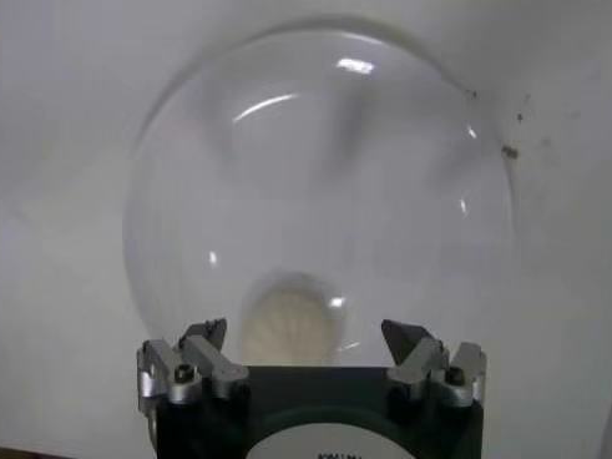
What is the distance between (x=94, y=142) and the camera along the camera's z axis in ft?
1.08

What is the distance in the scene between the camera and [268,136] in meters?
0.33

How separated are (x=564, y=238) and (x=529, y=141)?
92 millimetres

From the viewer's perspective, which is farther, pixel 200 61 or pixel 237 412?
pixel 200 61

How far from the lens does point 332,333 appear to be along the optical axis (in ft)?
1.17

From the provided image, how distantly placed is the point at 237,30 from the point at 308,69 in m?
0.07

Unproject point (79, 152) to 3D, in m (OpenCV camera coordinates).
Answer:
(-0.189, -0.064, 0.329)

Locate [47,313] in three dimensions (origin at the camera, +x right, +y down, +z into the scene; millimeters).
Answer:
(-224, 73, 340)

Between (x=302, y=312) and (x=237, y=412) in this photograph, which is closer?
(x=237, y=412)

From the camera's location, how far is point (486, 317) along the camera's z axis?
36.3cm

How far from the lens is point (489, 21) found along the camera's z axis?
13.52 inches

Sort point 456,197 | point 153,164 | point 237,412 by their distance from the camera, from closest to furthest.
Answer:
point 237,412
point 153,164
point 456,197

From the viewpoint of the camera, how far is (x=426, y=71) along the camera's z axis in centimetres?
32.1

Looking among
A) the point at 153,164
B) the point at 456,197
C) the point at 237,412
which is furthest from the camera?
the point at 456,197

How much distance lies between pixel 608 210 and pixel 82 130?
0.46m

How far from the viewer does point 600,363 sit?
385 millimetres

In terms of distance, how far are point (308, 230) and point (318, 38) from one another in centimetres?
15.1

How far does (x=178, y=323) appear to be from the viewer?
34.3 cm

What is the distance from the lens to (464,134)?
33.6cm

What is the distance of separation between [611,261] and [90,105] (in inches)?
18.53

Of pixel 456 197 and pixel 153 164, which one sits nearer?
pixel 153 164

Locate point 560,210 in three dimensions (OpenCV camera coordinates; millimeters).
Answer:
(222, -17, 366)

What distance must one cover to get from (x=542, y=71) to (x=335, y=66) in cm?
17.9
